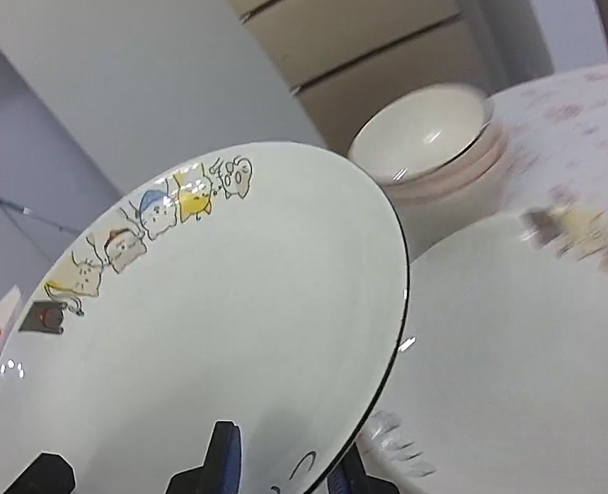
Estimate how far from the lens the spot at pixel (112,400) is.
17.8 cm
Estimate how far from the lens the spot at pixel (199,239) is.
21.5 cm
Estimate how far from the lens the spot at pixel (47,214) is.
282.3 cm
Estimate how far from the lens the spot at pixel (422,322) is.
25.7 cm
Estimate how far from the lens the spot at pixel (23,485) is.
11.0 cm
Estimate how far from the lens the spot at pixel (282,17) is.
100.4 cm
